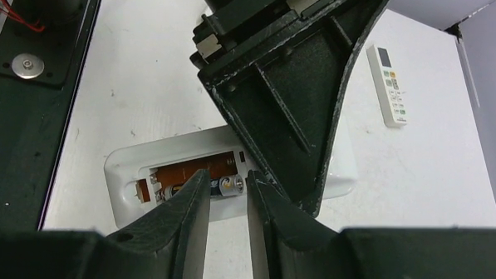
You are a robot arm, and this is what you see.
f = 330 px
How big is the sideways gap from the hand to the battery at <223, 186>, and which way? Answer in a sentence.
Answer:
It's 0.002 m left.
